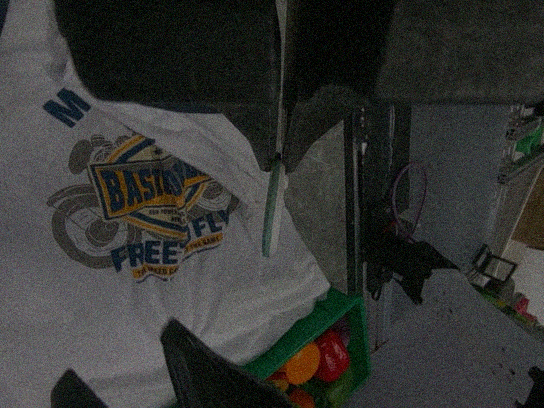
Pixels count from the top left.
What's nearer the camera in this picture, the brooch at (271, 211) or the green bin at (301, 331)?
brooch
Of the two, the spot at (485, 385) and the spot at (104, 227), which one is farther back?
spot at (485, 385)
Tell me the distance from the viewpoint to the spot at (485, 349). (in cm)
40.3
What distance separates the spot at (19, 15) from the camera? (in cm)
25.2
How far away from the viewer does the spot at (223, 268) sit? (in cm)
44.7
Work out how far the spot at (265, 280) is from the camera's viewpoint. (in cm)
48.7
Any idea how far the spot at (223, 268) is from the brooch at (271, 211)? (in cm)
33.7
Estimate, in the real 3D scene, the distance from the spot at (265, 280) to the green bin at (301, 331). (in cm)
12.1
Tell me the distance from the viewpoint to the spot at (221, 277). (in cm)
44.8
